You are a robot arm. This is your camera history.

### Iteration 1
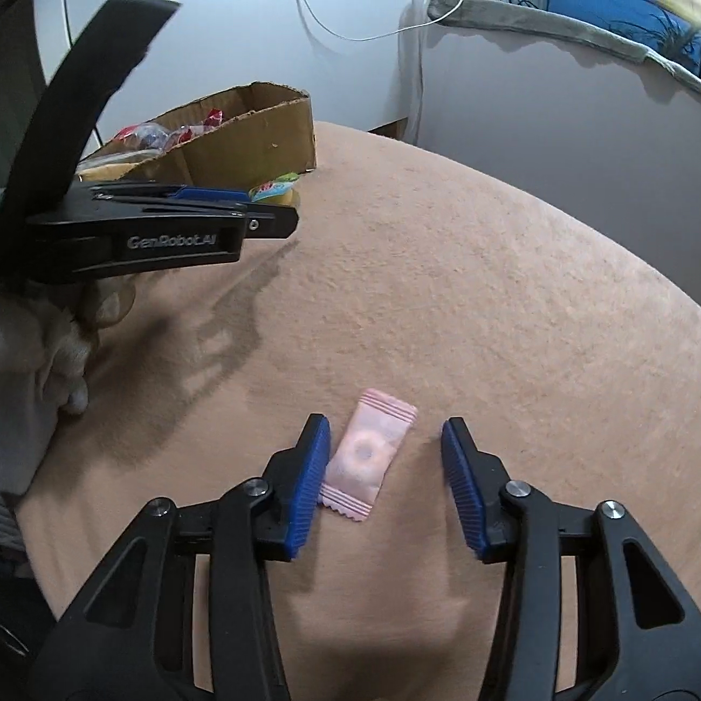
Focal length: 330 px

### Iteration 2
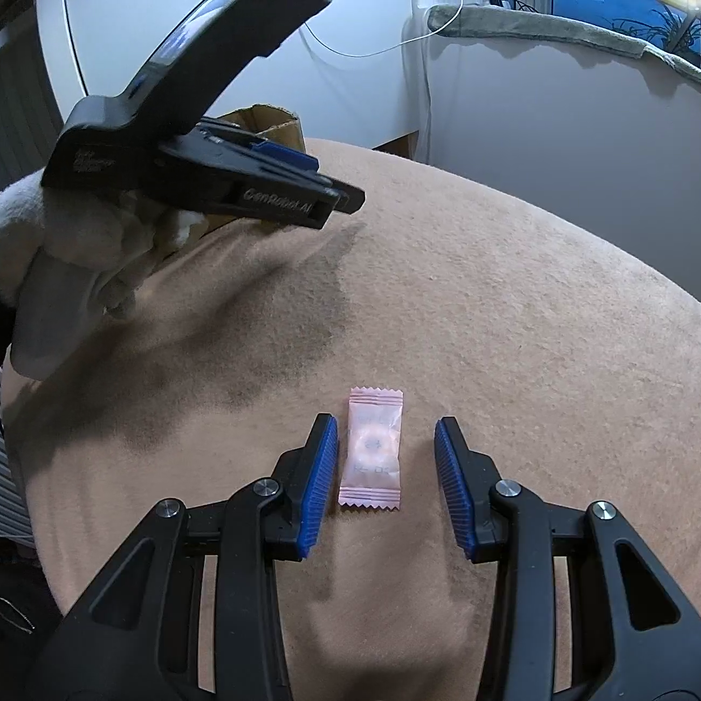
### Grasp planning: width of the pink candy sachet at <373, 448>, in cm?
2.0 centimeters

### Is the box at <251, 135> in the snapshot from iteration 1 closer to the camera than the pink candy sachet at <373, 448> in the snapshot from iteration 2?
no

